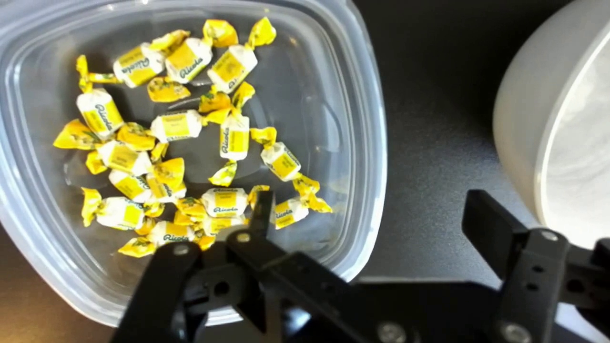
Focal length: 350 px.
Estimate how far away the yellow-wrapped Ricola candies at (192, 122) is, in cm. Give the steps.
Real size ≈ 4.0 cm
Endpoints: (150, 129), (225, 117)
Apparent size = √((225 − 150)² + (129 − 117)²) = 76 px
Depth = focal length × real size ÷ apparent size = 350 × 4.0 ÷ 76 = 18.4 cm
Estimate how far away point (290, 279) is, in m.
0.088
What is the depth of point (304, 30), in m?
0.175
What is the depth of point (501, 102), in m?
0.195
